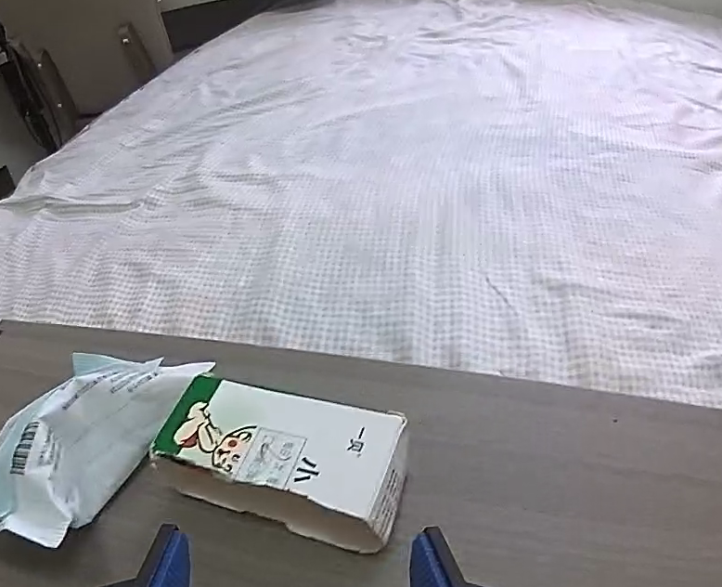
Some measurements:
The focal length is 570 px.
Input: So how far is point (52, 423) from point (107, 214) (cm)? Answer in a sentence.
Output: The direct distance between point (52, 423) and point (107, 214) works out to 44.9 centimeters.
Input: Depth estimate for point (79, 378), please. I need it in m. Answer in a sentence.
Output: From the lens, point (79, 378) is about 0.193 meters away.
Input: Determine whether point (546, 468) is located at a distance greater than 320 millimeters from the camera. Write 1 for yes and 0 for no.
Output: 0
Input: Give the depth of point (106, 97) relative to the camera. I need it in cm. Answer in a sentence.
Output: From where the picture was taken, point (106, 97) is about 122.2 centimeters away.
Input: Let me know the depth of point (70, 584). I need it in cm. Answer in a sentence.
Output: Relative to the camera, point (70, 584) sits at a depth of 16.6 centimeters.
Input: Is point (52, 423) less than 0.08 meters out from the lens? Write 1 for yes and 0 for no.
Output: 0
